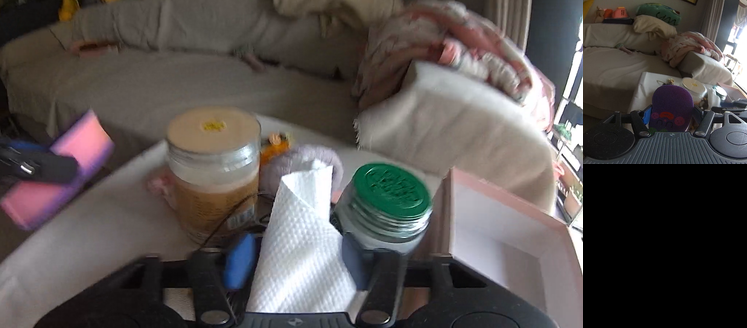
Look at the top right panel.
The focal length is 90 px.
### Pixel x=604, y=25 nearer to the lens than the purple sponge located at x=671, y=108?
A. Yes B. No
B

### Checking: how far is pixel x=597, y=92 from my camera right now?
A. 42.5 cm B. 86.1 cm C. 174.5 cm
A

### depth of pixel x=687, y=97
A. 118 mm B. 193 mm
A

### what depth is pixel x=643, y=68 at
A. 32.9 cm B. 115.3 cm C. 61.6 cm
C

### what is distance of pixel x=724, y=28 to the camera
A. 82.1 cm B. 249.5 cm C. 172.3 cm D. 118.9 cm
A

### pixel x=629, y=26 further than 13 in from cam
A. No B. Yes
B

